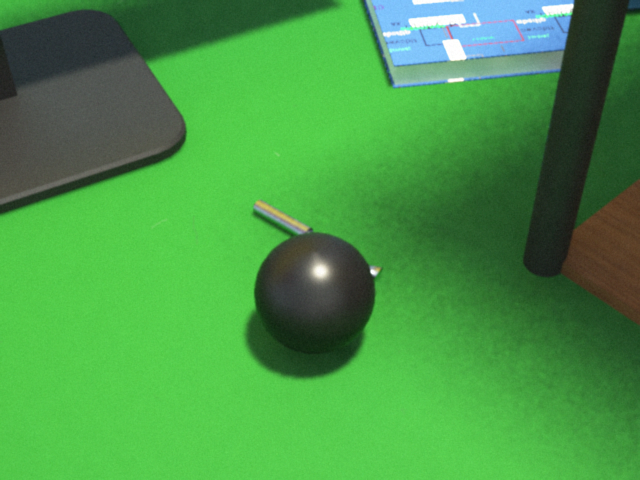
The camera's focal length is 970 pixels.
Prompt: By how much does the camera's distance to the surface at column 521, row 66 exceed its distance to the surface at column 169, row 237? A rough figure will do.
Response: 98mm

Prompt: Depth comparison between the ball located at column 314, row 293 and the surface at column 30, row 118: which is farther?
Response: the surface at column 30, row 118

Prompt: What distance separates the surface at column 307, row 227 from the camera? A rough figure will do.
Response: 514mm

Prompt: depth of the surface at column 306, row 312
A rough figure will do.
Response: 426mm

